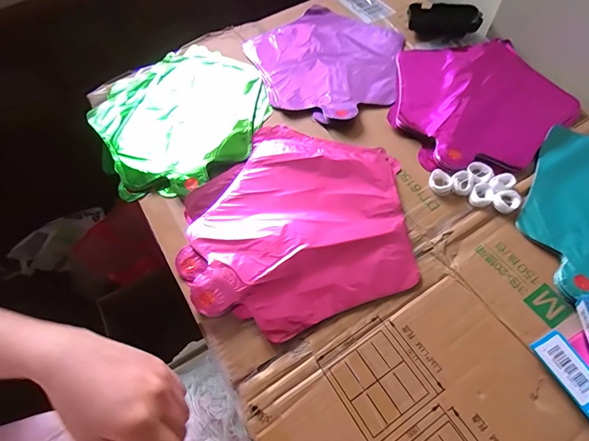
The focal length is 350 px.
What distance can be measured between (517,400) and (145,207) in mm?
430

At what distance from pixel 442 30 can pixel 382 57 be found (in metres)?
0.12

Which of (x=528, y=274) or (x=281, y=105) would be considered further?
(x=281, y=105)

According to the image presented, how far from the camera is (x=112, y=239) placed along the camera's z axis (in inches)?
34.66

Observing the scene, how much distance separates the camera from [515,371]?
307mm

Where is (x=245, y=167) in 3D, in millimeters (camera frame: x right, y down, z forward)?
(-62, -66, 433)

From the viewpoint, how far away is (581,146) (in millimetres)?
431

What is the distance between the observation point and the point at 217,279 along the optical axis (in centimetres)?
35.4

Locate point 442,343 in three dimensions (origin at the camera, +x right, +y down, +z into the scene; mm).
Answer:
(138, 115, 324)

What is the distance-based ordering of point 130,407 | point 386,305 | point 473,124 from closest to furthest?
1. point 130,407
2. point 386,305
3. point 473,124

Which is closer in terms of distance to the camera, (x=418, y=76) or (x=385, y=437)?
(x=385, y=437)

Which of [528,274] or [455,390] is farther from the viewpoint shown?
[528,274]

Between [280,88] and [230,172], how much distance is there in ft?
0.53

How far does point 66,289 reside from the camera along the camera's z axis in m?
0.85

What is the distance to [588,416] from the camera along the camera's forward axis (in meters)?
0.28

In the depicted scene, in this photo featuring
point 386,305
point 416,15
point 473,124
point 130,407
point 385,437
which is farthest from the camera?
point 416,15

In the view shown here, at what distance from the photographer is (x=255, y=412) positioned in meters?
0.31

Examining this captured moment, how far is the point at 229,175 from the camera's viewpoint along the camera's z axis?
428 mm

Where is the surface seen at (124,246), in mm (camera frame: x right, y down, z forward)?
(-430, 65, 876)

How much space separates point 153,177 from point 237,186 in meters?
0.11

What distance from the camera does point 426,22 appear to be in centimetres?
56.4

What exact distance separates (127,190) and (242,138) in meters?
0.16

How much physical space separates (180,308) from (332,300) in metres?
0.64
